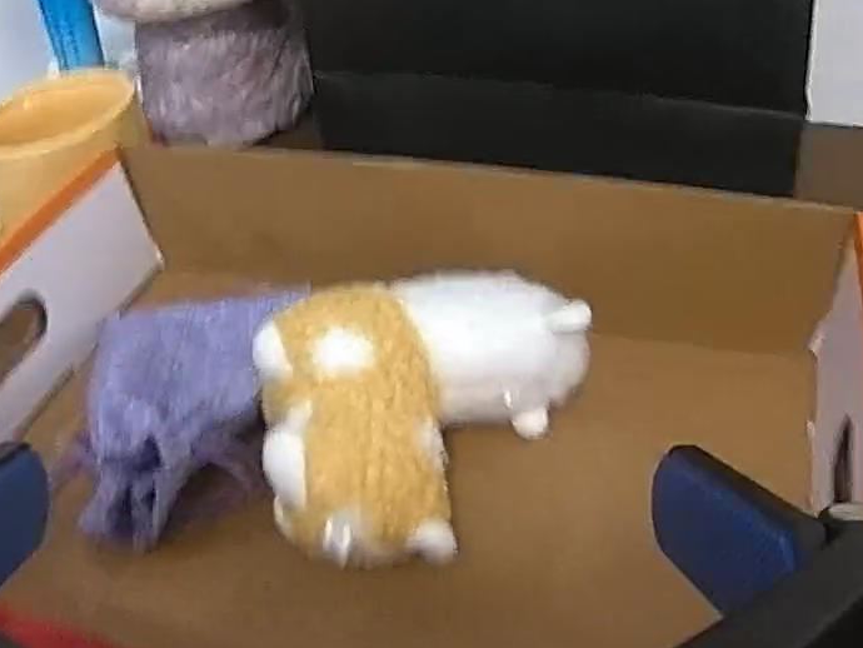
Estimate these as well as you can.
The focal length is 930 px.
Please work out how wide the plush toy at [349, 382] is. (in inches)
2.2 in
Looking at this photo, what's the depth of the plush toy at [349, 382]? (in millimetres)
298 mm
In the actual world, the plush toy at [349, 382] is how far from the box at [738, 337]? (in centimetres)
16.8 cm
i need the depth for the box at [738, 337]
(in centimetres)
35.5 cm
